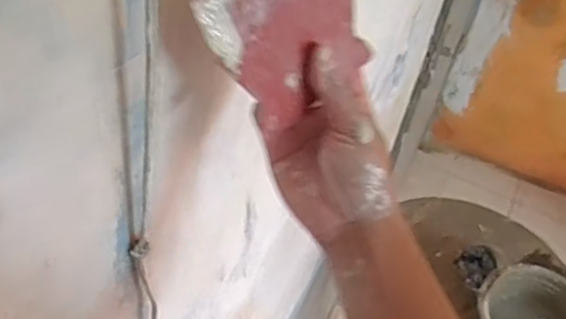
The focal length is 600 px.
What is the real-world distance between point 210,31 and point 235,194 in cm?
31.7

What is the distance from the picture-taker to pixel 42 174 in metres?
0.316

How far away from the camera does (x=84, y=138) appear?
33.9cm

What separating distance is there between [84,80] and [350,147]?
0.567 ft

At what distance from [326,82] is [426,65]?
56.81 inches

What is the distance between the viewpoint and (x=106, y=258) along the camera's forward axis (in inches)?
17.16

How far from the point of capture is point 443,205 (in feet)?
5.839

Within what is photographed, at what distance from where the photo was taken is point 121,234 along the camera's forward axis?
17.27 inches

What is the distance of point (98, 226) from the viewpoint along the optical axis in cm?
40.1

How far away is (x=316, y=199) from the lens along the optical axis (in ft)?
1.381

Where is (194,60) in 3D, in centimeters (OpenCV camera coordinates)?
(-6.2, -6.9, 41.8)

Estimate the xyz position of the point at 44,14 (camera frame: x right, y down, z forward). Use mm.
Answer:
(-106, -65, 262)

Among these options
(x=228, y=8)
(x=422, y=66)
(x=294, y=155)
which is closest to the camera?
(x=228, y=8)

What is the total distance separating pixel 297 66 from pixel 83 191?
157mm

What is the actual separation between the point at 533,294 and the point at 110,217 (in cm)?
125.7

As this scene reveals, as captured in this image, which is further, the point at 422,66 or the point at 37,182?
the point at 422,66

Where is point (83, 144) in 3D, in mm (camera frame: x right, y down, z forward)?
(-115, -9, 341)

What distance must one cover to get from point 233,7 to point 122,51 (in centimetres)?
7.1

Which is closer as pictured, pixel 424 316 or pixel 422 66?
pixel 424 316

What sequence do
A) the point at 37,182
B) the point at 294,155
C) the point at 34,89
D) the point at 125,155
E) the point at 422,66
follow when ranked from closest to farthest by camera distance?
the point at 34,89, the point at 37,182, the point at 125,155, the point at 294,155, the point at 422,66

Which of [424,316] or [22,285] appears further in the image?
[424,316]

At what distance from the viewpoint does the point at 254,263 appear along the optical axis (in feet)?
2.873

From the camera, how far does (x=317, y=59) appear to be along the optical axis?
39.8 cm
